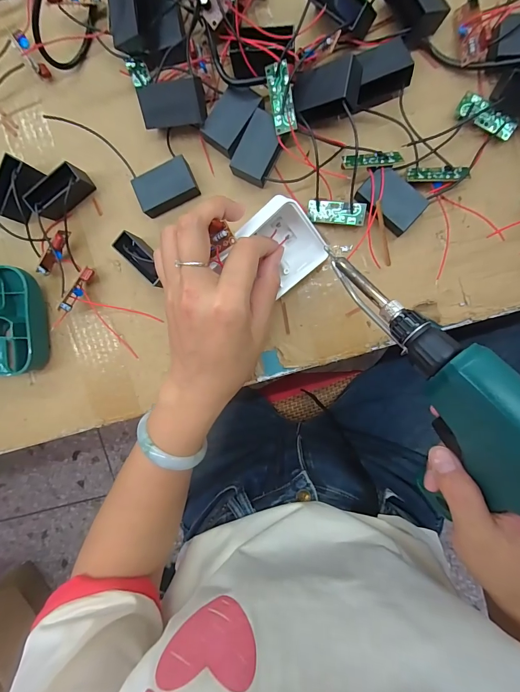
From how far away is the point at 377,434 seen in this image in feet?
1.513

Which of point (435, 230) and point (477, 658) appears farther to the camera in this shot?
point (435, 230)

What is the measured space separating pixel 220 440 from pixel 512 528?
35.7cm

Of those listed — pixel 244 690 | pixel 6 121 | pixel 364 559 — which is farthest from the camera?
pixel 6 121

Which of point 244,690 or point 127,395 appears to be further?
point 127,395

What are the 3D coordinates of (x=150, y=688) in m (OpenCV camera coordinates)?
(-0.056, 0.176, 0.174)

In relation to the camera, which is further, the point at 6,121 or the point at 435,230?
the point at 6,121

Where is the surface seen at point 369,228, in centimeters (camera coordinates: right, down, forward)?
(8.5, -9.1, 26.3)

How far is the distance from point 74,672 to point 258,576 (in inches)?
4.87

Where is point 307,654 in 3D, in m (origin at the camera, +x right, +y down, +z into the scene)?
(0.027, 0.173, 0.190)

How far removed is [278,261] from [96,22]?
10.37 inches

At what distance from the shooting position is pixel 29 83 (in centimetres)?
29.5

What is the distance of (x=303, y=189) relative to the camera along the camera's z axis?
0.280m

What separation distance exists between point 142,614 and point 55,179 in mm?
346

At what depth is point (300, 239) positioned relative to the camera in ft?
0.883

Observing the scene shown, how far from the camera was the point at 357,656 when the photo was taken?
19.0 cm

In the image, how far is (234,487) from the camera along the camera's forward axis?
391mm

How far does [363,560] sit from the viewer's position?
260 millimetres

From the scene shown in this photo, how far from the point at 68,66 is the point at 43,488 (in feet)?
4.119

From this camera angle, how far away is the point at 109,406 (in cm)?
31.2

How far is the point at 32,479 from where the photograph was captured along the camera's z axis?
115.9 cm

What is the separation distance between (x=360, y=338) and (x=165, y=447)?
0.179 metres

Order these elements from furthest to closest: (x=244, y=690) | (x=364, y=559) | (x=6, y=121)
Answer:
1. (x=6, y=121)
2. (x=364, y=559)
3. (x=244, y=690)
